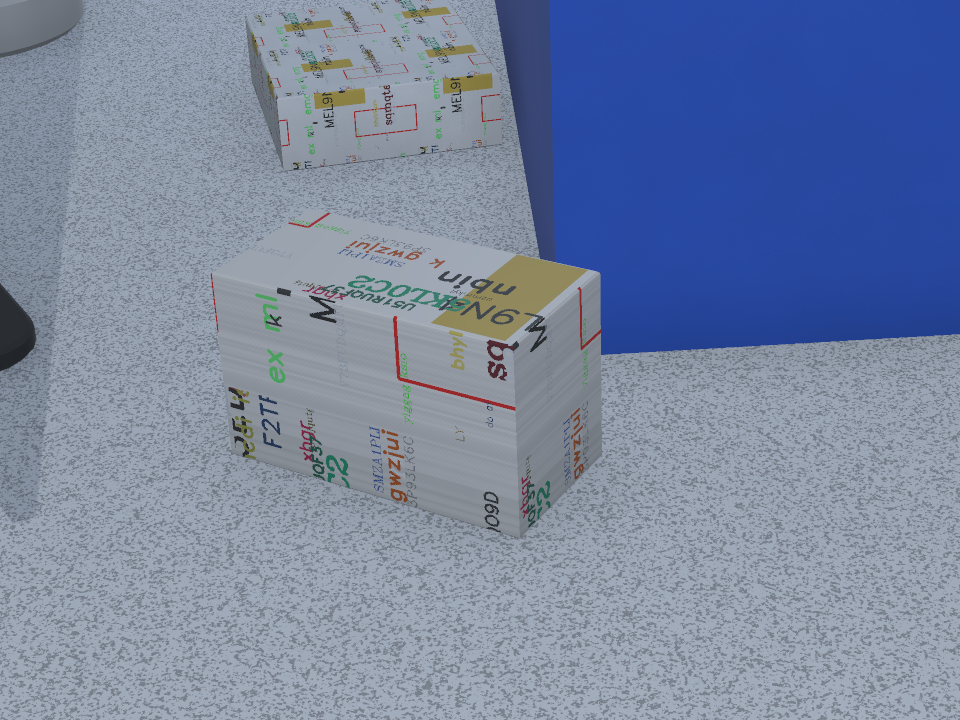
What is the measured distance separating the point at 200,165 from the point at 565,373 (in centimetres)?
36.2

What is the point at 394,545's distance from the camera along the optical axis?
662mm

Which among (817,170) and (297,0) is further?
(297,0)

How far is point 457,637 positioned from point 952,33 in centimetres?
29.9

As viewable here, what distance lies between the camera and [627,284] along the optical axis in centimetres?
76.1

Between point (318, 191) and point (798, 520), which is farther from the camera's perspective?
point (318, 191)

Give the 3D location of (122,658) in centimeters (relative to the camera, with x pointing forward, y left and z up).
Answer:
(61.2, 11.4, -9.5)

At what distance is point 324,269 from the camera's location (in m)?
0.680

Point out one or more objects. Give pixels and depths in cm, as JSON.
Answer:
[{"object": "box", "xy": [413, 367], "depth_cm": 65.2}]

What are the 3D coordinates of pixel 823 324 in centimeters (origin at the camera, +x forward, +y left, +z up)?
(77.4, -13.9, 1.4)

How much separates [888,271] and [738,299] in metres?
0.061

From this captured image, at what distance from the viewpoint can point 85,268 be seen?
0.866m

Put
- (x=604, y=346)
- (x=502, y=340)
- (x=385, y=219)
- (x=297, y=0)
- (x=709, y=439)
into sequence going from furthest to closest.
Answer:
(x=297, y=0) > (x=385, y=219) > (x=604, y=346) > (x=709, y=439) > (x=502, y=340)

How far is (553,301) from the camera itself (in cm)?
65.1

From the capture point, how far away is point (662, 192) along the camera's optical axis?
742mm

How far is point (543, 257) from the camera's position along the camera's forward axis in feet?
2.722

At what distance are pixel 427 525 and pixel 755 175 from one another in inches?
7.59

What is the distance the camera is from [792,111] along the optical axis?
729mm
